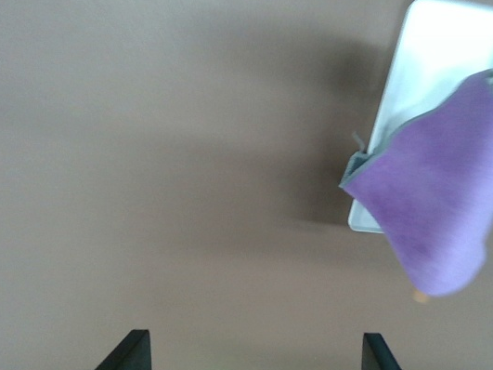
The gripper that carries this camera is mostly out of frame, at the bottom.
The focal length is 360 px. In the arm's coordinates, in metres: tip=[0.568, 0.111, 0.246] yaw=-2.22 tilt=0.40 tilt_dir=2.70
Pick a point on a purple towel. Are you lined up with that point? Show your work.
Purple towel: at (449, 204)
Going straight down, the gripper lands at: (248, 168)
Error right in the picture ≈ 0.155 m
Error up in the picture ≈ 0.007 m (as if seen from straight overhead; perspective puts the point's pixel below the landing spot)
Picture right, in the arm's axes = (cos(yaw), sin(yaw)) = (cos(-2.22), sin(-2.22)) = (-0.605, -0.797)
Picture up, in the arm's axes = (-sin(yaw), cos(yaw)) = (0.797, -0.605)
Move = error right × picture right + error up × picture up = 0.155 × (-0.605, -0.797) + 0.007 × (0.797, -0.605) = (-0.088, -0.128) m
Goal = tip + move = (0.568, 0.111) + (-0.088, -0.128) = (0.480, -0.017) m
Distance to move = √((-0.088)² + (-0.128)²) = 0.155 m
Lined up (within 0.02 m)? 0.155 ≥ 0.02, so no
